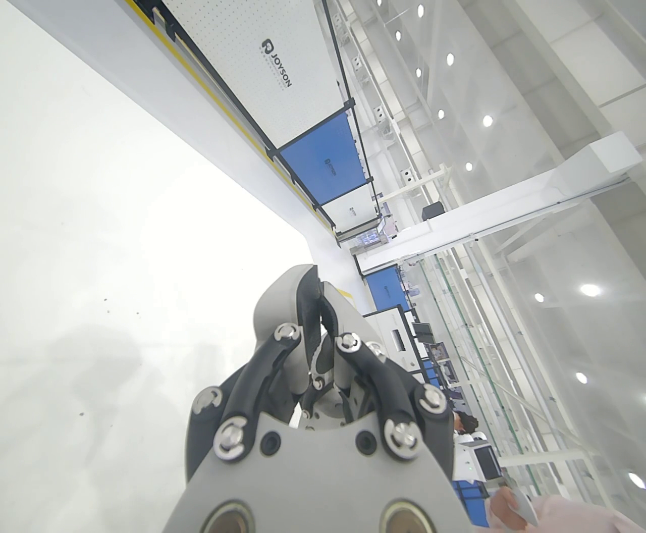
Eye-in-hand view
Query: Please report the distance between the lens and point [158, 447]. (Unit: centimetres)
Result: Looks like 20.3 centimetres.
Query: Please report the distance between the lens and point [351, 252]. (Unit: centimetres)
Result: Looks like 417.1 centimetres.
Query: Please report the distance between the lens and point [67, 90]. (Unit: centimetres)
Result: Looks like 22.4 centimetres.
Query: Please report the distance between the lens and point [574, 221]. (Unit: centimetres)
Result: Looks like 273.2 centimetres.
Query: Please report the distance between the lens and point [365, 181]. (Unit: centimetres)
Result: Looks like 283.8 centimetres.
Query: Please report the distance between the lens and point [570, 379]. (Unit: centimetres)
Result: Looks like 349.4 centimetres.
